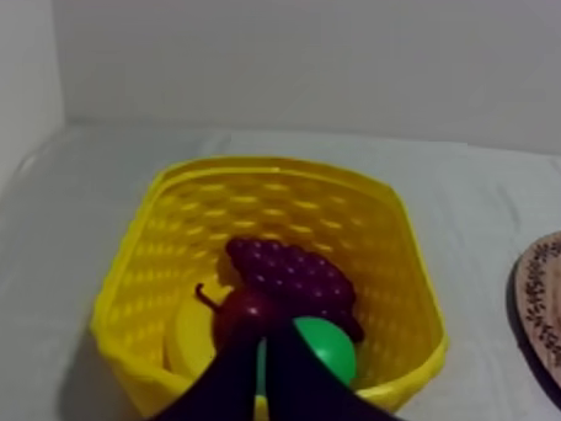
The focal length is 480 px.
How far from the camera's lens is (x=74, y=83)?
0.690m

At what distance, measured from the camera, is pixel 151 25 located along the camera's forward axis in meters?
0.641

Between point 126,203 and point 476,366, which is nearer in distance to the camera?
point 476,366

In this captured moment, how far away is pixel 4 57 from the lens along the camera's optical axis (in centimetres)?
51.1

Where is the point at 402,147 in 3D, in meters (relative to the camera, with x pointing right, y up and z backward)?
(0.178, 0.092, -0.675)

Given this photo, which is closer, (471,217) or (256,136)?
(471,217)

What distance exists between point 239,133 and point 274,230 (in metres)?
0.324

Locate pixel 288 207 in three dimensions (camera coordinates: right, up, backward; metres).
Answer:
(0.006, 0.002, -0.390)

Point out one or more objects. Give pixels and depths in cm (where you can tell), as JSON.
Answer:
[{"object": "pear", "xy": [332, 355]}, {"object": "grapes", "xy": [290, 278], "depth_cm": 35.2}, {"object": "small red fruit", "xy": [247, 313]}]

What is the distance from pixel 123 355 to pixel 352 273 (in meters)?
0.213

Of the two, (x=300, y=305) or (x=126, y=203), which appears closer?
(x=300, y=305)

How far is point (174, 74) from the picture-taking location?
2.232ft

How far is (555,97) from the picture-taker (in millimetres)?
663

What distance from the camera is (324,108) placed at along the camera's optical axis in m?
0.699

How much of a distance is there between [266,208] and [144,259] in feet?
0.387

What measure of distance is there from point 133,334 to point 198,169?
5.67 inches

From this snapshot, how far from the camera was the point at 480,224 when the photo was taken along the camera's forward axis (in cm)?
50.9

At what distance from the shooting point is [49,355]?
33.4 cm
